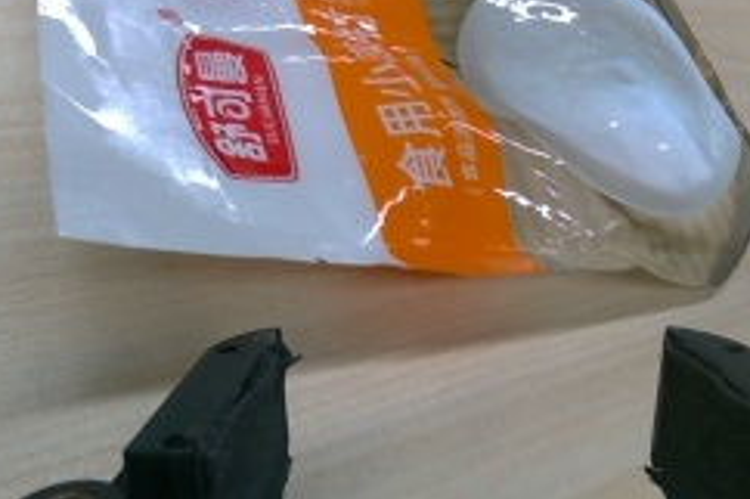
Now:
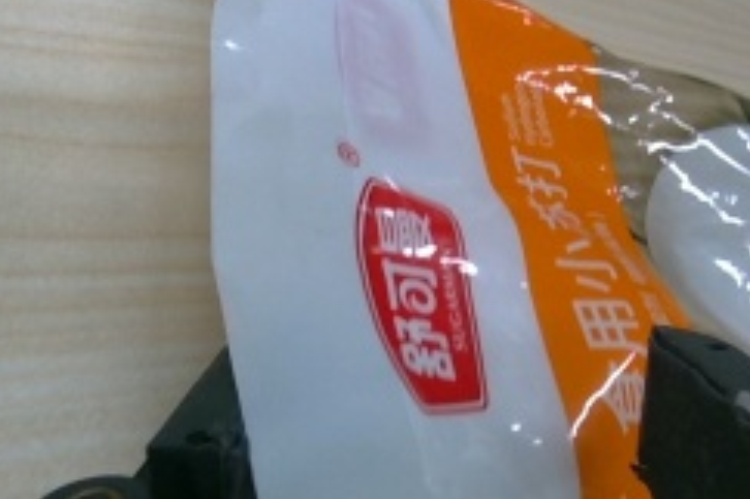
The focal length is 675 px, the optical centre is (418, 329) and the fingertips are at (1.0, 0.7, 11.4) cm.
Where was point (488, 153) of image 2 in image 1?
[304, 10]
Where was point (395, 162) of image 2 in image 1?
[212, 19]
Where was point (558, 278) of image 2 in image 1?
[363, 91]
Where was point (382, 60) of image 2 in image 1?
out of view
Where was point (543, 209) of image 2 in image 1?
[353, 46]
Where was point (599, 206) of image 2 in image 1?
[410, 43]
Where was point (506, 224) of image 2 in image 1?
[315, 57]
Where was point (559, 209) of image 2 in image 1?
[369, 46]
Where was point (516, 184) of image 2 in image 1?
[329, 31]
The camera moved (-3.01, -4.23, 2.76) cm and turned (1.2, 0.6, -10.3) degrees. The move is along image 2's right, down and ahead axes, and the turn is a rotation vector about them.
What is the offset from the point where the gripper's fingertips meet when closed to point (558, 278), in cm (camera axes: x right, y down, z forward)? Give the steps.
In image 1: (363, 91)
Lens distortion: small
Corrected for the turn = (363, 91) rotated by (-1.2, -0.6, 10.3) degrees = (398, 100)
Parallax in y = 100 - 278 = -178 px
Pixels from centre = 100 - 329 = -229 px
Depth = (focal length × move down - pixels from centre × move ahead) / parallax = (675 × (-4.23) - (-229) × 2.76) / (-178) = (-2855.25 - (-632.04)) / (-178) = -2223.21 / (-178) = 12.5 cm
Right of the camera = (x - centre x) × depth / focal length = (558 - 418) × 12.5 / 675 = 2.6 cm
Down from the camera = (y - centre y) × depth / focal length = (278 - 329) × 12.5 / 675 = -0.9 cm
Offset = (right, down, depth) - fingertips = (2.6, -0.9, 12.5) - (1.0, 0.7, 11.4) = (1.6, -1.6, 1.1) cm
Between the fingers? no
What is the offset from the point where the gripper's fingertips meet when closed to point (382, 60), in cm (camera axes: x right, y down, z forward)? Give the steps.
In image 1: out of view, so can't triangulate
Depth by eye ≈ 12.2 cm
Right of the camera = (x - centre x) × depth / focal length = (382 - 418) × 12.2 / 675 = -0.7 cm
Down from the camera = (y - centre y) × depth / focal length = (60 - 329) × 12.2 / 675 = -4.9 cm
Offset = (right, down, depth) - fingertips = (-0.7, -4.9, 12.2) - (1.0, 0.7, 11.4) = (-1.7, -5.6, 0.8) cm
Between the fingers? no
